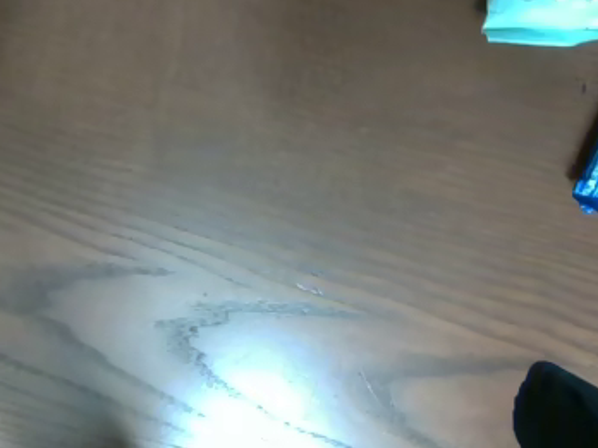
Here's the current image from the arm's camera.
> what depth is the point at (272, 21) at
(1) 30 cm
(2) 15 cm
(1)
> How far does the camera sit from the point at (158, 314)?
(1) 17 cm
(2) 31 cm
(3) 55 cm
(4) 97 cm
(2)
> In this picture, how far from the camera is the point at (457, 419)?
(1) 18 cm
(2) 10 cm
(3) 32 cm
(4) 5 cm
(3)
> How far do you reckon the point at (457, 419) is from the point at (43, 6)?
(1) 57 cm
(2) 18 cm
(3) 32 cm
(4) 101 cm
(3)
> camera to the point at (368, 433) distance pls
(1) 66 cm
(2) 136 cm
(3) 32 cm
(3)
